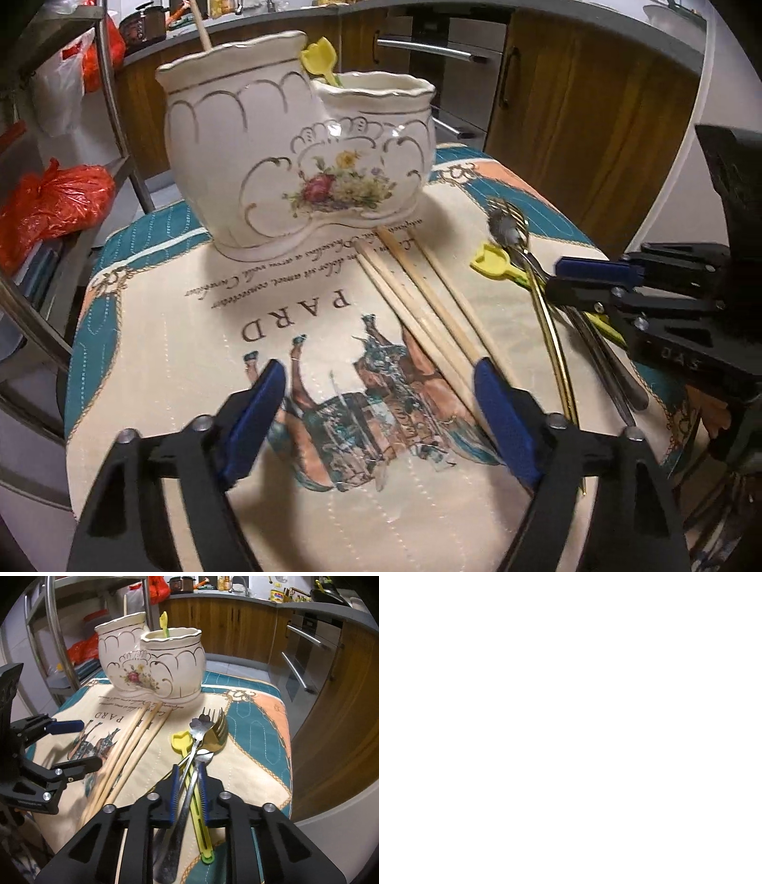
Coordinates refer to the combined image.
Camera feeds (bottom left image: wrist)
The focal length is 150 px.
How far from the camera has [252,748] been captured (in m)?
0.15

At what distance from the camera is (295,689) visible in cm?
61.4

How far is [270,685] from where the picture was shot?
24.4 cm

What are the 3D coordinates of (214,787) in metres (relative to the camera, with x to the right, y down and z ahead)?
(0.016, 0.034, 0.087)

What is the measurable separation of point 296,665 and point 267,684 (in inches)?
25.19

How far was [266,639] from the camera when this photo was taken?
1.08 meters

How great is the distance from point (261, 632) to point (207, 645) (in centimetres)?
60.0

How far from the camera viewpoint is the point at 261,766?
138 millimetres

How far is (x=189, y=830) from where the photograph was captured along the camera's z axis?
103 millimetres

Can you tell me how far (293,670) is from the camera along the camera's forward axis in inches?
22.19

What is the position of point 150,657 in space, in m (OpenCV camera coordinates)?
(-0.047, -0.091, 0.156)

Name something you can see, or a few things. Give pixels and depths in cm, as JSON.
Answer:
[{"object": "chopsticks", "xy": [128, 751], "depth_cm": 15.9}]

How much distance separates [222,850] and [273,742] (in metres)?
0.13

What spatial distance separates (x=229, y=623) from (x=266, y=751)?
4.804 feet

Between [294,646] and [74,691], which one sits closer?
[74,691]

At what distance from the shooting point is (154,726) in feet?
0.60

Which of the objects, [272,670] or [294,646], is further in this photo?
[272,670]

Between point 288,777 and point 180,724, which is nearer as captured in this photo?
point 288,777
